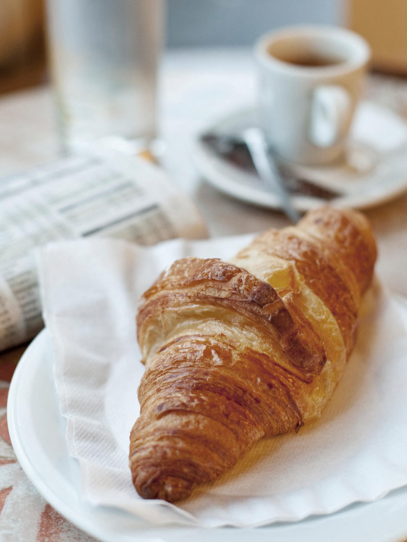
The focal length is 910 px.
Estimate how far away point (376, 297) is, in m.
0.372
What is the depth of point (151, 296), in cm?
34.0
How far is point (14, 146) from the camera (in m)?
0.504
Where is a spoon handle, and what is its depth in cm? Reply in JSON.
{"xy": [268, 170], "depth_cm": 47.2}
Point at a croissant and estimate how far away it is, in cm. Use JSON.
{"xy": [244, 348], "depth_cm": 31.8}
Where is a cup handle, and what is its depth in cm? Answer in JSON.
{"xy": [329, 115], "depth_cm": 45.4}
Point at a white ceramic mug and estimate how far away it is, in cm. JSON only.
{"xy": [310, 90], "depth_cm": 45.8}
